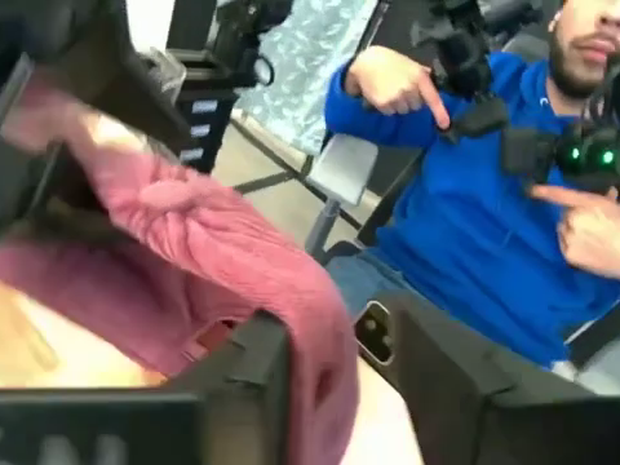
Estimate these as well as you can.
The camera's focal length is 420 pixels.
[INFO] the surface at (x=43, y=48) depth value (centimeters): 15.3
[INFO] camera proximity the surface at (x=393, y=243) vs the surface at (x=477, y=289): surface at (x=477, y=289)
[INFO] deeper of the surface at (x=186, y=140) and the surface at (x=428, y=341): surface at (x=186, y=140)
[INFO] the surface at (x=91, y=62) depth estimate (centimeters): 18.2
[INFO] direct distance the surface at (x=91, y=62)–the surface at (x=428, y=341) (centimeters): 18.3
[INFO] measured depth of the surface at (x=567, y=23) (centimeters): 57.7
[INFO] straight-line distance the surface at (x=393, y=243) to the surface at (x=43, y=48) (centimeters): 66.3
